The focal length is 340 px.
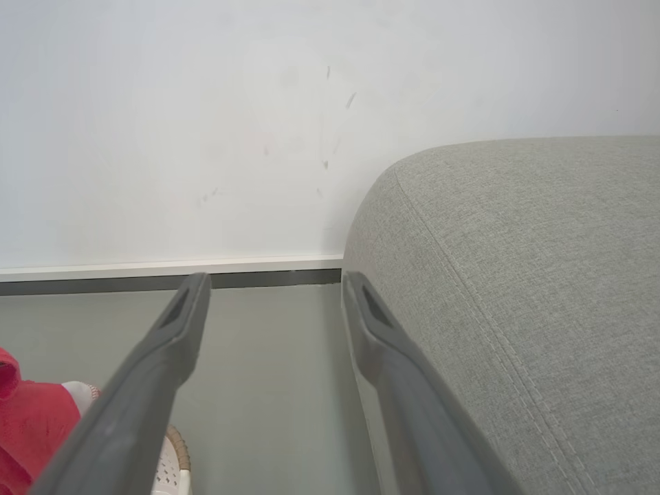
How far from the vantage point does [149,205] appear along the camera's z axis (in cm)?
51.7

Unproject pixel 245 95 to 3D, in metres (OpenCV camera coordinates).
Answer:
(-0.111, -0.201, 0.443)

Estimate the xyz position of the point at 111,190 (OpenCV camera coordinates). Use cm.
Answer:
(-34.3, -9.2, 49.6)

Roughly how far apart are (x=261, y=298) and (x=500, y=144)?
440 millimetres

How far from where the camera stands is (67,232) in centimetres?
52.8

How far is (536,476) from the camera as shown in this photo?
0.151 metres

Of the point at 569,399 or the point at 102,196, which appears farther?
the point at 102,196

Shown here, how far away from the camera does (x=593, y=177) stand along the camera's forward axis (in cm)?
28.4

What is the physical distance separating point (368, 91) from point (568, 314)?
0.369 metres

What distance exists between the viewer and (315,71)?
43.7cm

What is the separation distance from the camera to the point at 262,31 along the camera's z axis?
1.329ft

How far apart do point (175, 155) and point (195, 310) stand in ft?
1.495

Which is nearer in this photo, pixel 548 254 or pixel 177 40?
pixel 548 254

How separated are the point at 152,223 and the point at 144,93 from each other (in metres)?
0.202

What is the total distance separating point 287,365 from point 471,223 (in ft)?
1.208

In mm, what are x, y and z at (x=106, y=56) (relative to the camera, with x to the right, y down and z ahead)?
(-276, -239, 395)

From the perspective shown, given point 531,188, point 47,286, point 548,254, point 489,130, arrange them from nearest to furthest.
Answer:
point 548,254
point 531,188
point 489,130
point 47,286

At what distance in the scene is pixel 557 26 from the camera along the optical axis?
1.439 feet

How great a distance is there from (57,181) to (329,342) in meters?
0.501

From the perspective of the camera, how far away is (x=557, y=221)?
0.243m

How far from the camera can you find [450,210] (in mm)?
280

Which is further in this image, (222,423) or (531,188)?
(222,423)

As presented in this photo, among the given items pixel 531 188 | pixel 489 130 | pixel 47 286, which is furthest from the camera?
pixel 47 286
